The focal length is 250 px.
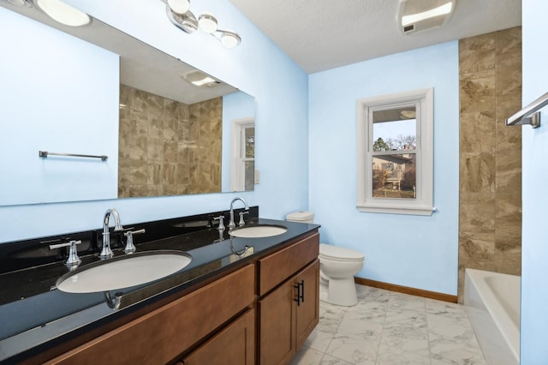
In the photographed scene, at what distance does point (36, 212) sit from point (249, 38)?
1841mm

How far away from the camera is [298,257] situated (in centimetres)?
148

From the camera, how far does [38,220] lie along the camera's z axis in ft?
3.12

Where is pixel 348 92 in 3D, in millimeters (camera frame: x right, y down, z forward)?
(836, -1019, 2844)

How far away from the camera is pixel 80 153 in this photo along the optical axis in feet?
3.47

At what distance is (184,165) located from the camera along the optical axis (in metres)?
1.50

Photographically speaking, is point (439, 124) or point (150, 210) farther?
point (439, 124)

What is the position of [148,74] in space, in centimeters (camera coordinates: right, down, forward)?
(-67, -57, 134)

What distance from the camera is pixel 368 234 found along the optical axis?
8.97 ft

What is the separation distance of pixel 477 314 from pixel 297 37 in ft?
8.81

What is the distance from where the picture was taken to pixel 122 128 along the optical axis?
121cm

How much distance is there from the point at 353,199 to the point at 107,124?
2379 millimetres

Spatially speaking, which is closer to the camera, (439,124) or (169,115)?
(169,115)

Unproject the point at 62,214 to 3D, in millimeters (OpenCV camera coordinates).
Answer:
(-850, 129, 1016)

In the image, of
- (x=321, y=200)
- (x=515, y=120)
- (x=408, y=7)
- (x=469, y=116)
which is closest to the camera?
(x=515, y=120)

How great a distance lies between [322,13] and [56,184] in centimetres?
208

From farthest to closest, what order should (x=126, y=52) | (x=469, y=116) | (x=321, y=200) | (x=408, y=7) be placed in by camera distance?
(x=321, y=200)
(x=469, y=116)
(x=408, y=7)
(x=126, y=52)

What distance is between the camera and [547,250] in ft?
2.25

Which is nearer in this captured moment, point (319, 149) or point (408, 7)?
point (408, 7)

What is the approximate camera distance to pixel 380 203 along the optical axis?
2727 millimetres

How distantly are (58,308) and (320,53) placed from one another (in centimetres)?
275

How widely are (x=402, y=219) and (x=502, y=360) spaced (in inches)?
52.4

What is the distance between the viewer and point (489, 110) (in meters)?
2.21
